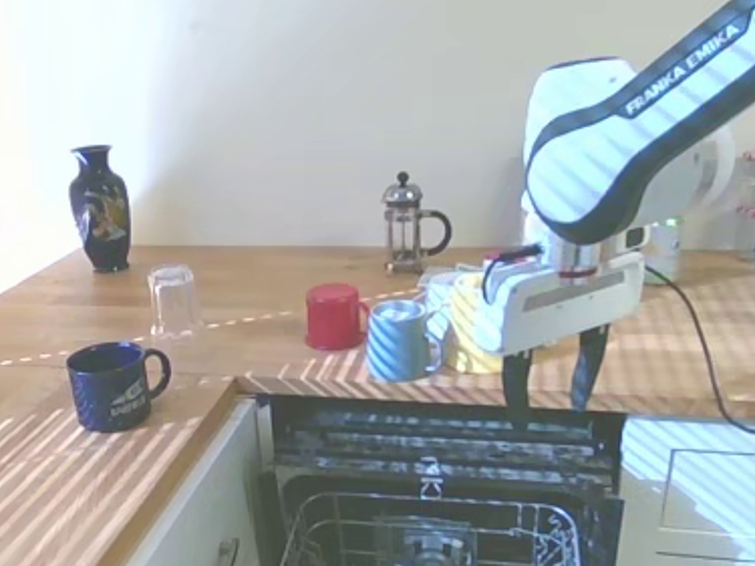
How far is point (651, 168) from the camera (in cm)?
56.0
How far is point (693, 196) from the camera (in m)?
0.63
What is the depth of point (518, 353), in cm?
77.0
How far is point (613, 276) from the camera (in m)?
0.80
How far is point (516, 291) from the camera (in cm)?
73.2
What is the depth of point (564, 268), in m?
0.75
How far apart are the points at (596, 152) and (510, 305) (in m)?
0.19
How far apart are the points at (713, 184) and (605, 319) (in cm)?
19.6
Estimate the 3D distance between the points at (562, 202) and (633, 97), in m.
0.09
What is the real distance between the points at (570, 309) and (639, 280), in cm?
9.2
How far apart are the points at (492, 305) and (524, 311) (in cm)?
3.4
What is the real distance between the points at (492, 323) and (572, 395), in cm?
18.4
